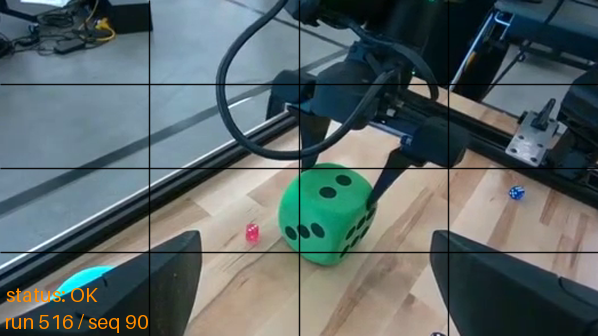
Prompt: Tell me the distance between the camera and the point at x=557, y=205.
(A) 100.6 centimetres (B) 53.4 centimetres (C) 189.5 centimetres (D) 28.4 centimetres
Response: B

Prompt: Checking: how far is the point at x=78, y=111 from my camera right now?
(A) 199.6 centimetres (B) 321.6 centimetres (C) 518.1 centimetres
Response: A

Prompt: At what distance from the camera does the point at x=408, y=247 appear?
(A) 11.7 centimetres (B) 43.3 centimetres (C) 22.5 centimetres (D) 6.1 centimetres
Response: B

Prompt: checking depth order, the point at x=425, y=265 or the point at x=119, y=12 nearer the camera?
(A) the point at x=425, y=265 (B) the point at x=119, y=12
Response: A

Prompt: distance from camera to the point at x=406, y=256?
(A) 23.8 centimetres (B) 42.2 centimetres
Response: B

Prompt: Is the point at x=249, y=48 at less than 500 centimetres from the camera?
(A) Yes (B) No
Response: A

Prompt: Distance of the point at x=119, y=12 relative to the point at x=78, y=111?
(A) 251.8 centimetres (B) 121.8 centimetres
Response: B

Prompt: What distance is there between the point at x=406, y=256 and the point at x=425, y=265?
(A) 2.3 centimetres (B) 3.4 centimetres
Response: A

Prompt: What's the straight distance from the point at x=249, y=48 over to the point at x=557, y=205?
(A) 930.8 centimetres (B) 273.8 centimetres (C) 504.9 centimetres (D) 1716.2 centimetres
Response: B

